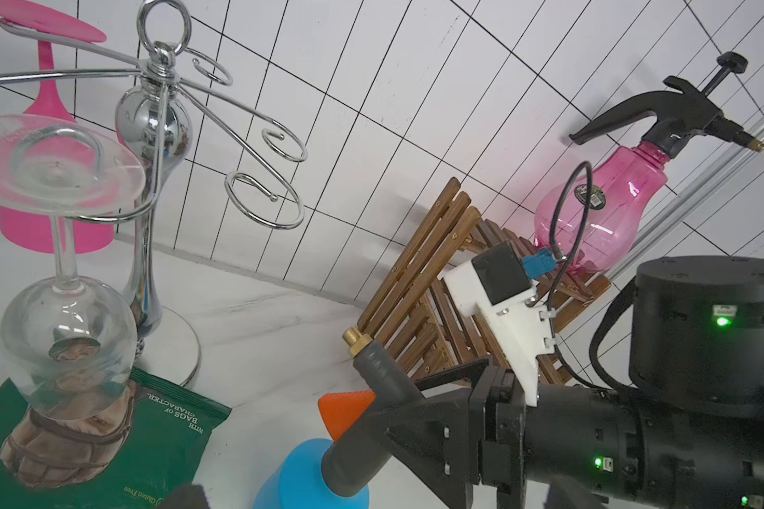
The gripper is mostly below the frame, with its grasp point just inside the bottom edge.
In the left-right direction, how far is the green snack bag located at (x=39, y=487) from the fingers? No need to be exact.
left by 23 centimeters
Is the green snack bag beyond where the jaws end up after a 7 centimeters advance along their pointing direction? (yes/no)
yes
